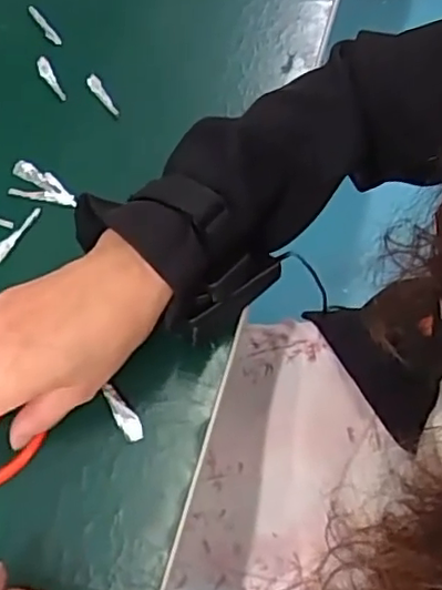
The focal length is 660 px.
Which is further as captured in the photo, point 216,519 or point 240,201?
point 216,519

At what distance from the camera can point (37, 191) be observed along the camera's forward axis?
0.459 metres

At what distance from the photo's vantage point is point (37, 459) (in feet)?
1.303

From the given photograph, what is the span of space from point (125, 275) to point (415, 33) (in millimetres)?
228

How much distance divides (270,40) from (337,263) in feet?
0.887

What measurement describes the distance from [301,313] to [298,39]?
0.998 ft

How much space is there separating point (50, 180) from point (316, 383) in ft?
0.951

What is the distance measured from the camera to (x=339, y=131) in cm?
38.8

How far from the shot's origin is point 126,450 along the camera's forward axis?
1.305ft

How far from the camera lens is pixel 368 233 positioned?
68.6 centimetres

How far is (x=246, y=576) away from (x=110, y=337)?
38.5cm

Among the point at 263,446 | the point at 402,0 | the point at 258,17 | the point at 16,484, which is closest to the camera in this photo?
the point at 16,484

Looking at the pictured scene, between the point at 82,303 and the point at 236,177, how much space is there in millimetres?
110

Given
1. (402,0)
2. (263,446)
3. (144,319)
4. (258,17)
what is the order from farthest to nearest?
1. (402,0)
2. (263,446)
3. (258,17)
4. (144,319)

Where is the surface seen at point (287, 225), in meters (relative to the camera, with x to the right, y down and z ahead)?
(0.042, -0.044, 0.417)

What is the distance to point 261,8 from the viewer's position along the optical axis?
518mm

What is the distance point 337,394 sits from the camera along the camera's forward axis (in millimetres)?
590

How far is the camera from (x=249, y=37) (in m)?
0.509

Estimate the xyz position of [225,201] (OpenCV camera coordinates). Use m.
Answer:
(0.003, -0.052, 0.367)

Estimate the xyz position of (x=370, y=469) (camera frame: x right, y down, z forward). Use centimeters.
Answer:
(12.2, 13.9, 56.1)

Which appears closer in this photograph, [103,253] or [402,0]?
[103,253]

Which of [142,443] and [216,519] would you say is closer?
[142,443]

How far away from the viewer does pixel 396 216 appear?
0.670 metres
